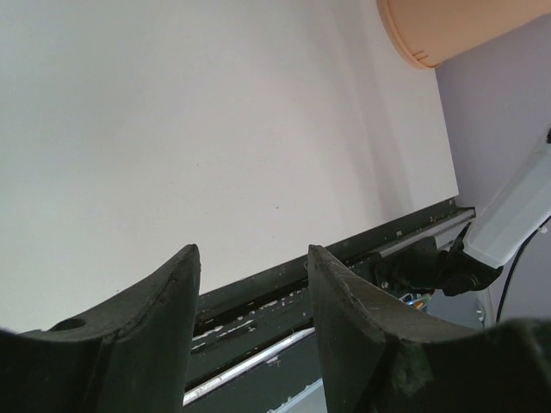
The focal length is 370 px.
What's the camera depth reading for the spot at pixel [79, 379], in mm? Tell me briefly.
About 51 millimetres from the camera.
How far would I have to move to get from the spot at pixel [182, 186] to the spot at pixel [286, 146] in a straight line, in mm? Tell me briefly.
My estimate is 162 millimetres.
Is the spot at pixel [334, 27] or is the spot at pixel [182, 186] the farther one from the camera? Tell me briefly.
The farther one is the spot at pixel [334, 27].
Find out if the spot at pixel [114, 253] is farther than 500 millimetres from the camera
(yes/no)
no
